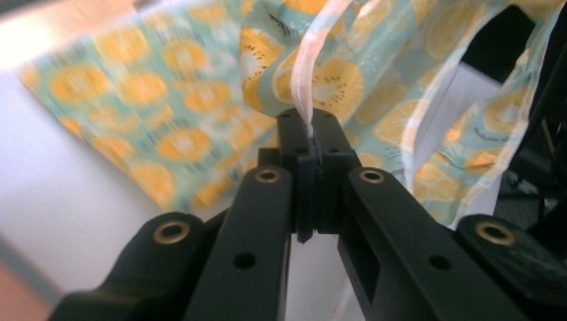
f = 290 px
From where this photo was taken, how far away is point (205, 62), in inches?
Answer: 13.6 inches
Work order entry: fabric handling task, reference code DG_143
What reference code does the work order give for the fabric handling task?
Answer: The reference code is DG_143.
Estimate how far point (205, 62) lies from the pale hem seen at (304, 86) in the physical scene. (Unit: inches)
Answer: 11.0 inches
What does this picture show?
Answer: A black two-fingered gripper is holding the pale edge of a patterned fabric above a white surface.
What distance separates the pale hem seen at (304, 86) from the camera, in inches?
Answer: 4.0 inches
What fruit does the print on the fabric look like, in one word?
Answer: Lemons
